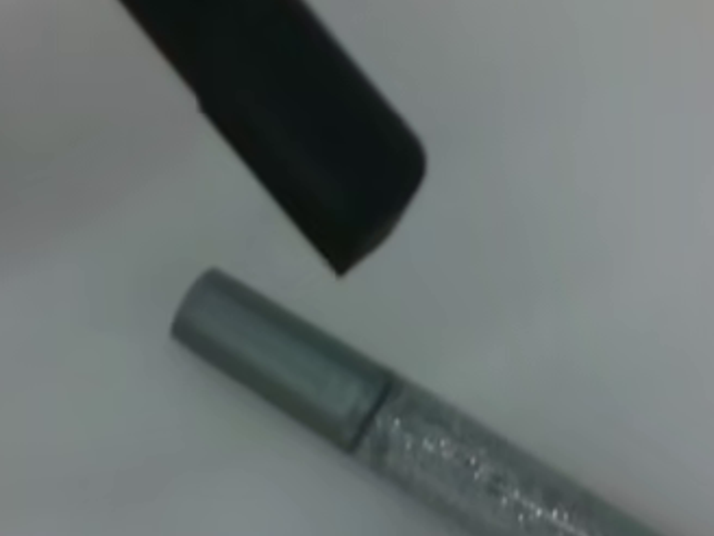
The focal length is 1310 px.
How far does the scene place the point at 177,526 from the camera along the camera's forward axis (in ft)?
0.643

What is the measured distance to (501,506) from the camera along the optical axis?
18.3cm

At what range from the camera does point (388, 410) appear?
7.33 inches

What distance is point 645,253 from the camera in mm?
203

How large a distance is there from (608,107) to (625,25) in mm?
14

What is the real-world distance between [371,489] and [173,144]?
0.062 metres

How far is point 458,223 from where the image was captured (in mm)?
205

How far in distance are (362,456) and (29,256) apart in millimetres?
62

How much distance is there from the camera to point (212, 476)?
197 mm

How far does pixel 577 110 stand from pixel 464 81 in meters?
0.018

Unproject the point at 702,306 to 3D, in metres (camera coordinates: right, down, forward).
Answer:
(0.052, 0.006, 0.201)

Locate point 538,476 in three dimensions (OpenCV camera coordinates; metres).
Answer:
(0.026, 0.030, 0.186)

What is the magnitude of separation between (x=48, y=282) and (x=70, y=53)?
0.121 feet

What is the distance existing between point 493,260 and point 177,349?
0.165 feet

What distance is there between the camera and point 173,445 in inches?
7.82

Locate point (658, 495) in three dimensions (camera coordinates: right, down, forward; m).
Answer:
(0.045, 0.034, 0.195)

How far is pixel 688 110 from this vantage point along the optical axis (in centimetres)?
20.8

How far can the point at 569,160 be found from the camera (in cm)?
20.7
